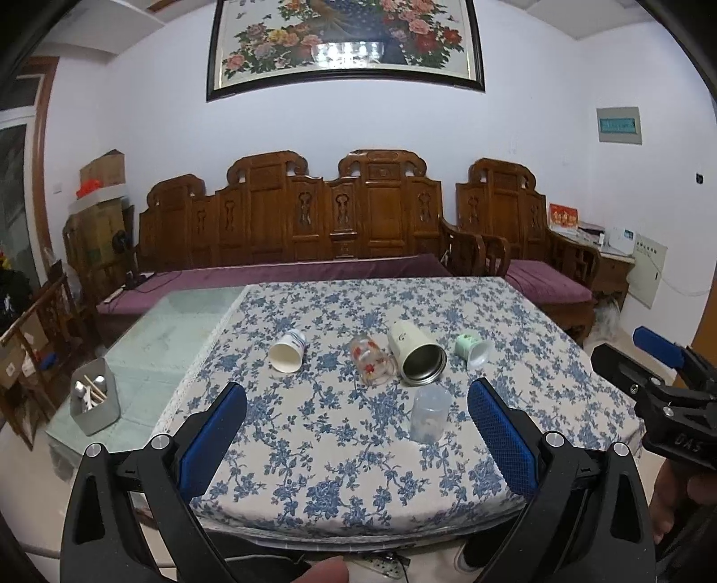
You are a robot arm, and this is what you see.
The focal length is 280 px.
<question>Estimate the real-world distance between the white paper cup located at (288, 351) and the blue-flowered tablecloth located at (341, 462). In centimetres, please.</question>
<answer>roughly 25.1 cm</answer>
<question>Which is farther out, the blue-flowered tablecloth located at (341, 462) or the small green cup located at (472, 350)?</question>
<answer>The small green cup is further.</answer>
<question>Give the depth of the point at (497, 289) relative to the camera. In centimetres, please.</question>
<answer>Depth: 90.4 cm.</answer>
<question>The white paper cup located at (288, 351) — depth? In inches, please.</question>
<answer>It's roughly 20.9 in from the lens.</answer>
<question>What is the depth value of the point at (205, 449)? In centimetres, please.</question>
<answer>The point at (205, 449) sits about 7.1 cm away.</answer>
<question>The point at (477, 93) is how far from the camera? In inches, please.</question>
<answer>Roughly 50.1 in.</answer>
